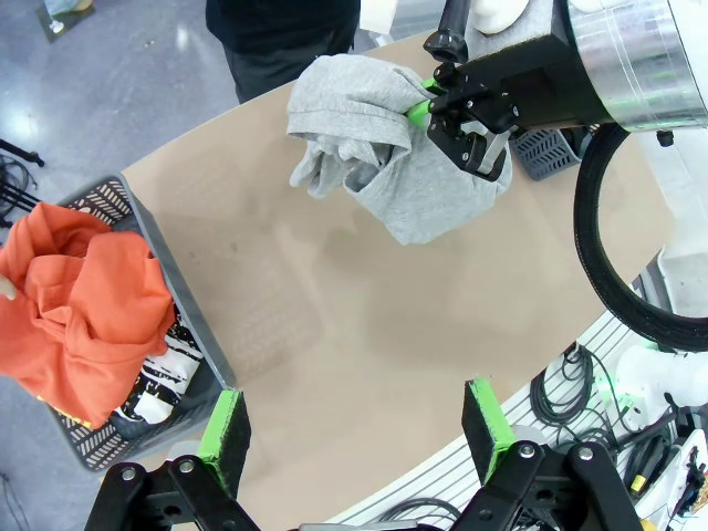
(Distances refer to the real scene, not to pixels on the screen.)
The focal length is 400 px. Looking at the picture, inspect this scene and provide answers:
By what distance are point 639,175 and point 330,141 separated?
737 millimetres

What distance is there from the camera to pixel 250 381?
0.514 m

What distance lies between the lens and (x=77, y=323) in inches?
13.15

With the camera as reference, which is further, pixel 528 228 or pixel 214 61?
pixel 214 61

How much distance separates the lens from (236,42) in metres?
0.651

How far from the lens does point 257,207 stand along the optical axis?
542mm

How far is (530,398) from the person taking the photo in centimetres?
72.7

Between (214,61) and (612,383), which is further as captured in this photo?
(214,61)

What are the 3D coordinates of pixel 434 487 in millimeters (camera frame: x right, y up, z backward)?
(157, -424, -677)

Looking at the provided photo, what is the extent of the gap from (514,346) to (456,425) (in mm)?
152

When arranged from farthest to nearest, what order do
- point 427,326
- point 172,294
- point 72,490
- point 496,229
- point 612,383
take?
1. point 72,490
2. point 612,383
3. point 496,229
4. point 427,326
5. point 172,294

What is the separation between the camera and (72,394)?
13.82 inches

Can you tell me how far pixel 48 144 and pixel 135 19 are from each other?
0.711m

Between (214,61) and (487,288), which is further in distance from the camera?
(214,61)

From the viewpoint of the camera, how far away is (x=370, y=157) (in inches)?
11.55

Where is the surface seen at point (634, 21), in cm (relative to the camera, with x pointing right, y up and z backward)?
(10.4, 9.0, -10.1)

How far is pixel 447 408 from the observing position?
553 millimetres

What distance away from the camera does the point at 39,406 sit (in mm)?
1181

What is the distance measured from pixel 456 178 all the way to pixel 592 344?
670 millimetres

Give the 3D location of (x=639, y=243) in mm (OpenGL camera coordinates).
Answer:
(575, 45, -656)

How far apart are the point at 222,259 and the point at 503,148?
0.410 meters

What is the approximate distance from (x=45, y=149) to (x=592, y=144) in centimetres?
188.3

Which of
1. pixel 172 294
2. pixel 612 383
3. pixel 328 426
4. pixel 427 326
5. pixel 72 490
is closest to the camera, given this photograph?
pixel 172 294
